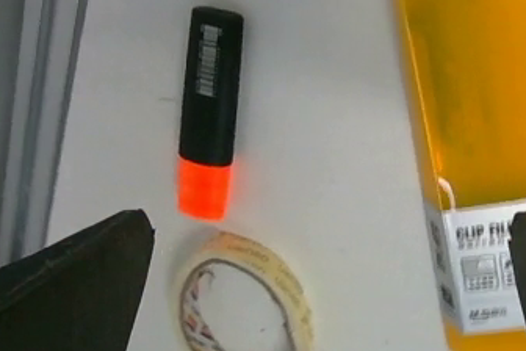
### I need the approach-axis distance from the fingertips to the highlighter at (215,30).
13.2 cm

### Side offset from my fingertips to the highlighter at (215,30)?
5.5 cm left

